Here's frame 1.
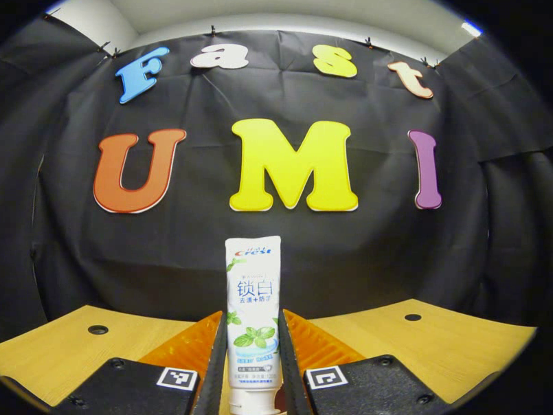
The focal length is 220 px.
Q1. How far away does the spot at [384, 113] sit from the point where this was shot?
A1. 24.9 in

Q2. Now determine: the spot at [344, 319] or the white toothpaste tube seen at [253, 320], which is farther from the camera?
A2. the spot at [344, 319]

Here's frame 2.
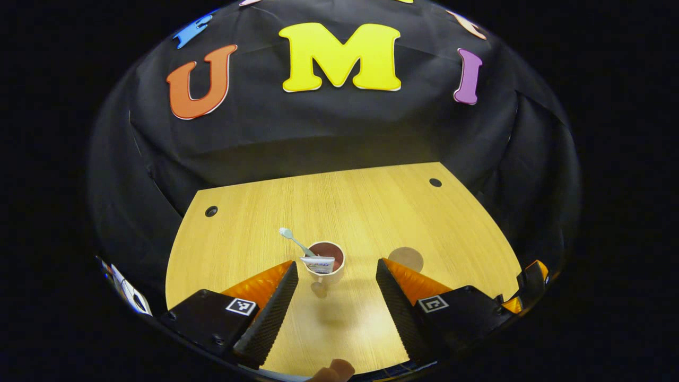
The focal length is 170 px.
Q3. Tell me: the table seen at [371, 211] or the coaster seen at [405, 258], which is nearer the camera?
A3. the coaster

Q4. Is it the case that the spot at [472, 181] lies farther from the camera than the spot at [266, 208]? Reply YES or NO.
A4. YES

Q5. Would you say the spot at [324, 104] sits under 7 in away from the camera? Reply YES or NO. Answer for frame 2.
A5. NO

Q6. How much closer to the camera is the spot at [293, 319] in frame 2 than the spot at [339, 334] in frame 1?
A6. 6.7 in

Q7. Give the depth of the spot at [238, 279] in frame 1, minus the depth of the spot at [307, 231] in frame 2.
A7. -12.2 in

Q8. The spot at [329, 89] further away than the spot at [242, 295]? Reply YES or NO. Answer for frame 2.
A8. YES

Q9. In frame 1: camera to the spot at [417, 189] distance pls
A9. 23.1 in

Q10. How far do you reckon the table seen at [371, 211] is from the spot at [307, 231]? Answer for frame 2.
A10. 7.6 in

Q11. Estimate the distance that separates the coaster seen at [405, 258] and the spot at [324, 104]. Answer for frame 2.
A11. 20.0 in

